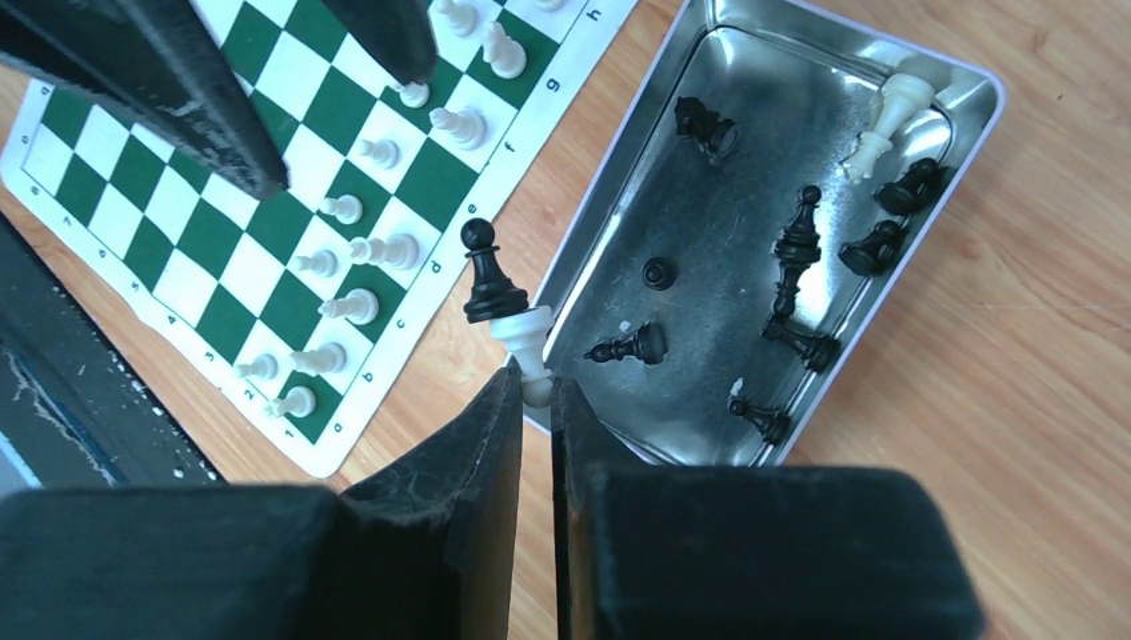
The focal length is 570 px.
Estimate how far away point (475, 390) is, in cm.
30.3
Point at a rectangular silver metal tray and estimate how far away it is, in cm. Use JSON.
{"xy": [783, 66], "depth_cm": 24.7}
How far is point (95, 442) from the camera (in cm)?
39.1
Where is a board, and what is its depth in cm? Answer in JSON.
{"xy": [190, 246], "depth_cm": 35.2}
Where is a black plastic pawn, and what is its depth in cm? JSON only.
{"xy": [496, 300], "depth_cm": 13.1}
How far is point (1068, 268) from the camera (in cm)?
22.4
